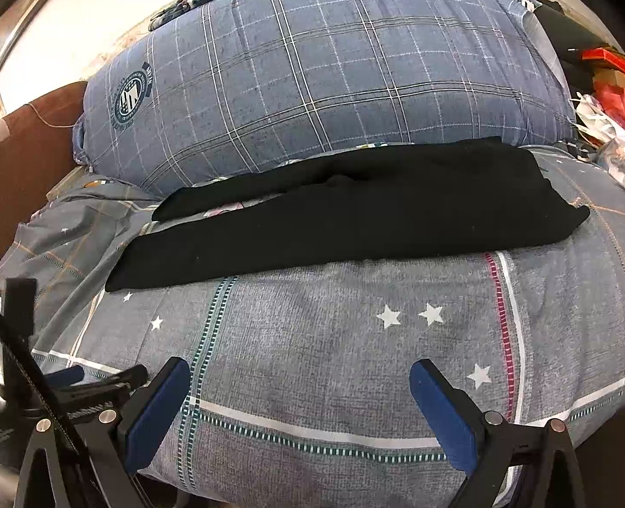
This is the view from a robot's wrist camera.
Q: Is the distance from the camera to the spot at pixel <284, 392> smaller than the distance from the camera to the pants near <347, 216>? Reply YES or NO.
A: YES.
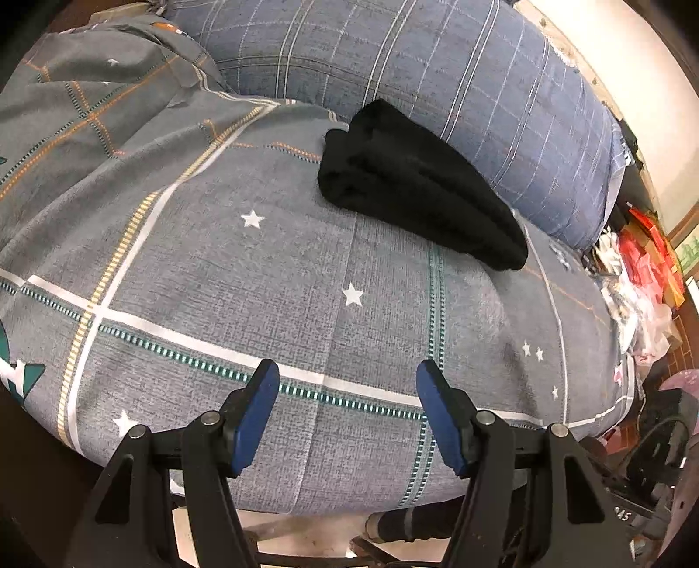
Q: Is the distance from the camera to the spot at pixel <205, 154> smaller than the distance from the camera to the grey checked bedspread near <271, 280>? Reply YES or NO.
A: NO.
